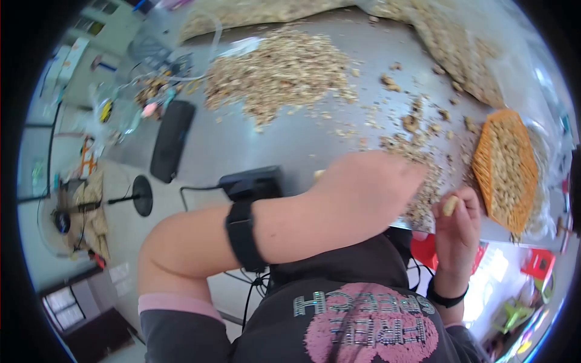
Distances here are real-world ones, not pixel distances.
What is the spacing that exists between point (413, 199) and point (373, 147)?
0.10m

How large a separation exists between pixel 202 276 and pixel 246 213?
81 mm

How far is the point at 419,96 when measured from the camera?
233mm

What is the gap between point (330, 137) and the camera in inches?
10.20

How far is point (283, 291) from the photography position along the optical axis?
234mm

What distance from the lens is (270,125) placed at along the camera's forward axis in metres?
0.27

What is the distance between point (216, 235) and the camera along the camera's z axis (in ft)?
0.48

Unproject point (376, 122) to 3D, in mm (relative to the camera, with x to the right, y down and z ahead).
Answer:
(112, -104, 250)

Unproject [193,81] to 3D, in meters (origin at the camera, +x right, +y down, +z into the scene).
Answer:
(-0.221, -0.225, 0.283)

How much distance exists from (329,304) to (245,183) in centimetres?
16.0

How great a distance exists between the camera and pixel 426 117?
23.7 centimetres

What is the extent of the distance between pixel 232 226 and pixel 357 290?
17.1 cm

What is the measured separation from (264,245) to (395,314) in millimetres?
176

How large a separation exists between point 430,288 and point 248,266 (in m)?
0.29

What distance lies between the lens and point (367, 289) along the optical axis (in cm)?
20.9

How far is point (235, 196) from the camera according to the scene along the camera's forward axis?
0.590ft

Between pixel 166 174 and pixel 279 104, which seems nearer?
pixel 279 104

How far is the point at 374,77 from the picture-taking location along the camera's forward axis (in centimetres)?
24.3

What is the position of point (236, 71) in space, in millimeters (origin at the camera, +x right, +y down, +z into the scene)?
(-107, -196, 243)
